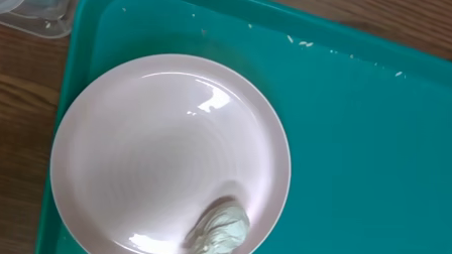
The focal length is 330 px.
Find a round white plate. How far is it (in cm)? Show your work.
Pixel: (170, 143)
Edge pixels: (58, 207), (281, 127)
Apparent size = √((281 - 58)² + (207 - 127)²) = 237 px
Physical size ≈ 18.3 cm
Depth = focal length · physical size / apparent size = 330 · 18.3 / 237 = 25.5 cm
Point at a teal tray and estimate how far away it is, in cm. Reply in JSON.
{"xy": [403, 122], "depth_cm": 28.8}
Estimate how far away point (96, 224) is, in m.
0.271
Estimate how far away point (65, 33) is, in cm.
24.1
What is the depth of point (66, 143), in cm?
24.5
